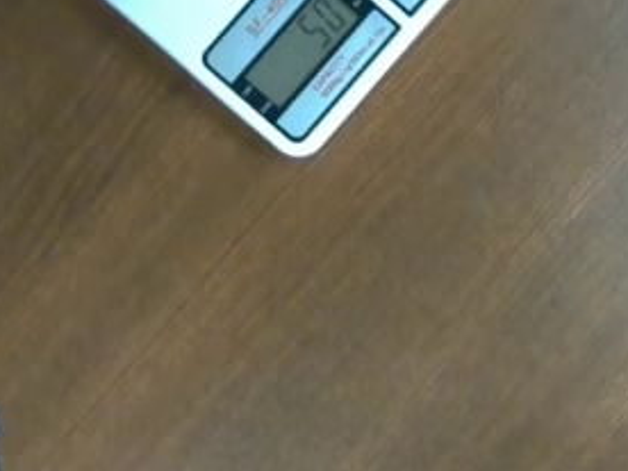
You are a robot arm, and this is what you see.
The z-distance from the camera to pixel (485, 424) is 32.8 centimetres.
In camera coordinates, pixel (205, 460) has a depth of 33.5 centimetres.
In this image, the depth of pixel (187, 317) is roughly 33.4 centimetres.
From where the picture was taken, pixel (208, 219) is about 33.3 centimetres away.
